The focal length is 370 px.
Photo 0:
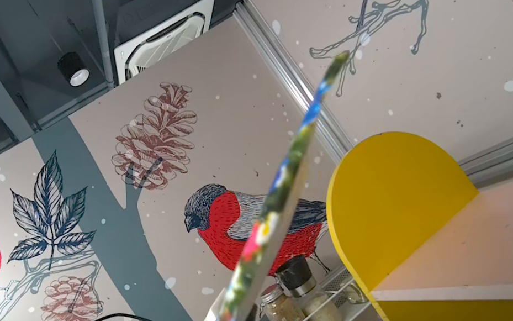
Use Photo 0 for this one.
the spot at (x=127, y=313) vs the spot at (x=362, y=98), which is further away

the spot at (x=362, y=98)

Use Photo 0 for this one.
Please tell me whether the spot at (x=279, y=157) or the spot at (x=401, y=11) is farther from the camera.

the spot at (x=279, y=157)

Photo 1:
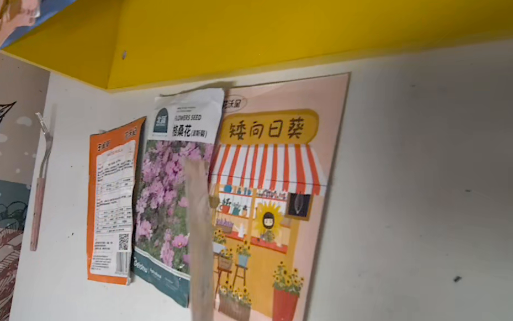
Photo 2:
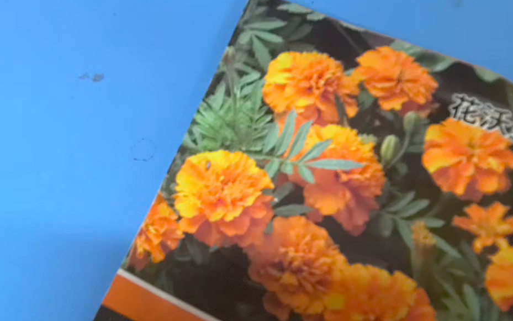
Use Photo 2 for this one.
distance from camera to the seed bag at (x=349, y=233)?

~119 mm

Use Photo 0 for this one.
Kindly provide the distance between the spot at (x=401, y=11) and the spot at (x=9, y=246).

~776 mm

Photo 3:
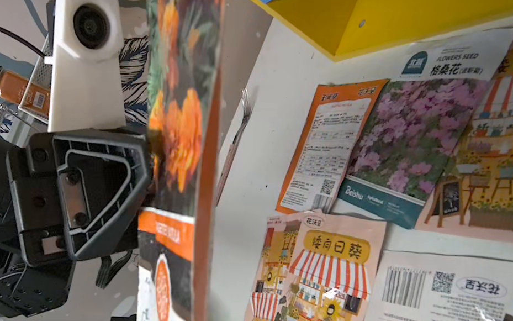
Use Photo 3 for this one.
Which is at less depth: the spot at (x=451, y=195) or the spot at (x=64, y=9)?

the spot at (x=64, y=9)

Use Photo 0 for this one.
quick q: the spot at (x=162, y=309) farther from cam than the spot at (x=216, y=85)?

nope

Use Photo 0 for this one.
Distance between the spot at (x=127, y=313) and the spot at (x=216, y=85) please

~494 mm

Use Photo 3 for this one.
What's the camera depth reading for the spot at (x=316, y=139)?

~523 mm

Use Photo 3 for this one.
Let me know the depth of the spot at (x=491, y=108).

~352 mm

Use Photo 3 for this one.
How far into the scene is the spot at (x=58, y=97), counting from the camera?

~203 mm

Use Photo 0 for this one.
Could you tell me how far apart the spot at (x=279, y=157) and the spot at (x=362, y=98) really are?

~192 mm

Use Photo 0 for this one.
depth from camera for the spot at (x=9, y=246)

~625 mm

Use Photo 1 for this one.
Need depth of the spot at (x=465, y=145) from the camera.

~201 mm

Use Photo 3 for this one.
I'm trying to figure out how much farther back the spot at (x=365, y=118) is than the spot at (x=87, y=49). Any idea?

~254 mm

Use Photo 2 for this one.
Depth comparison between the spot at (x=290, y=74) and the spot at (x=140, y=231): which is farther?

the spot at (x=290, y=74)

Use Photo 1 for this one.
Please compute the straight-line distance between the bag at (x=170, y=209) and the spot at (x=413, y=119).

~195 mm

